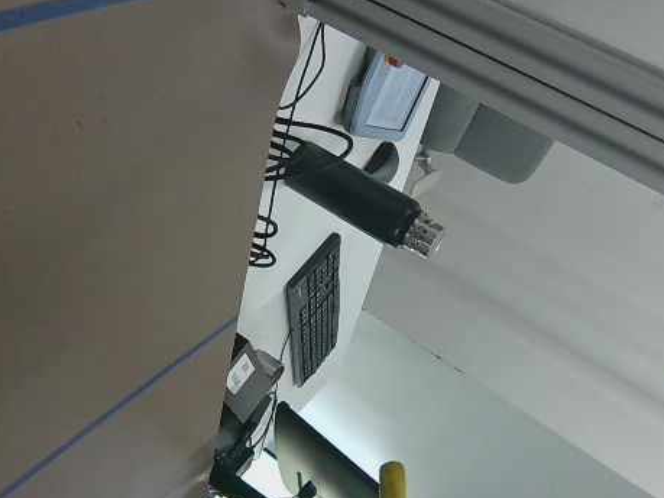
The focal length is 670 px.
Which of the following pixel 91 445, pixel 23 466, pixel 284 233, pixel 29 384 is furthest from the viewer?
pixel 284 233

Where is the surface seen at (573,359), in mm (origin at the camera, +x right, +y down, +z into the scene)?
(889, 408, 2449)

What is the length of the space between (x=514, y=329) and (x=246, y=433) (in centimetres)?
157.1

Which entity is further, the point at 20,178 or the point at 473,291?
the point at 473,291

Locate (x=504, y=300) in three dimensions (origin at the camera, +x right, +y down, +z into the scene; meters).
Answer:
(0.672, 0.201, 2.607)

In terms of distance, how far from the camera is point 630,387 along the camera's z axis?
240.4 centimetres

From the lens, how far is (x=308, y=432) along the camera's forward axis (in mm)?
964

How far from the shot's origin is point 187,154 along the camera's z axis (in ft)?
1.73

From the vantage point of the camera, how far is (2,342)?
46.0 cm

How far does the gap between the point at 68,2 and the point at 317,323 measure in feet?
3.39

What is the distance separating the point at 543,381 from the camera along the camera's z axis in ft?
7.75

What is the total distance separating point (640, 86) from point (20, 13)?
34.7cm

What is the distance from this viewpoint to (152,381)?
67.7 cm

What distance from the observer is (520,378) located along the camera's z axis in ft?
7.73

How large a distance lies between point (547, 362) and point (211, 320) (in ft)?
6.45

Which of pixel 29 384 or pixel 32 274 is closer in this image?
pixel 32 274

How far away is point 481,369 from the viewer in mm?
2355

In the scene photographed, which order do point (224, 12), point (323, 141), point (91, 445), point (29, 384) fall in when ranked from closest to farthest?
point (224, 12)
point (29, 384)
point (91, 445)
point (323, 141)

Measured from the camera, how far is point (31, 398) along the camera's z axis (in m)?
0.52

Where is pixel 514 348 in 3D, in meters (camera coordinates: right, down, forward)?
(0.669, 0.364, 2.446)

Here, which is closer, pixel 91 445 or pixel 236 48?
pixel 236 48

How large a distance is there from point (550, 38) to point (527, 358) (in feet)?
7.05

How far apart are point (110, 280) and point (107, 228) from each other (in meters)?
0.06
